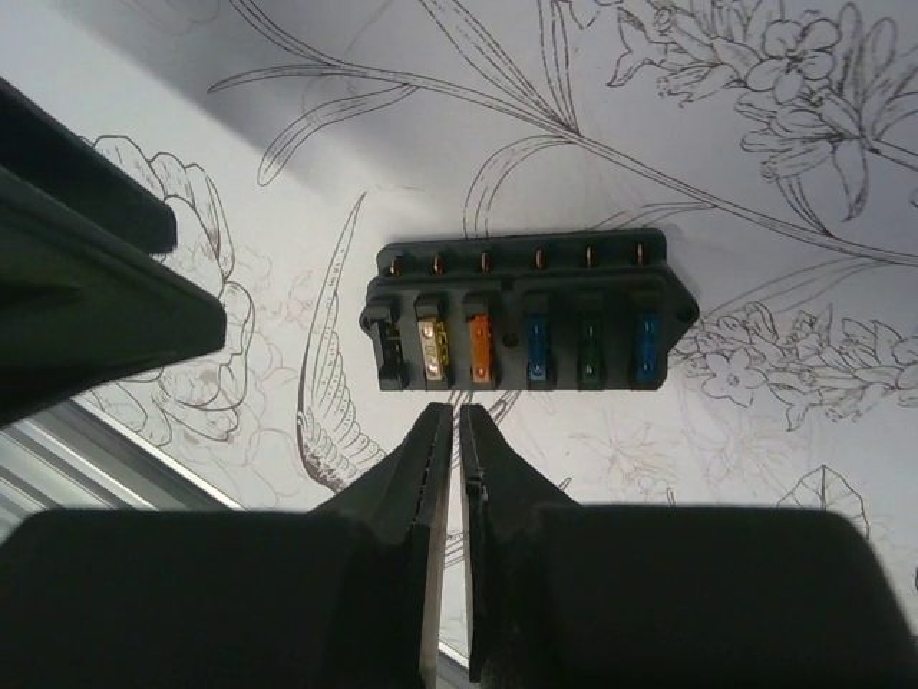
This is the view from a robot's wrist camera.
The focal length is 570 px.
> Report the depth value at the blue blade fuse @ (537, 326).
16.0 centimetres
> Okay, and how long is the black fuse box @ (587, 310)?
10.4 centimetres
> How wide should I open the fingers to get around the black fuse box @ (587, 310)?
4.9 centimetres
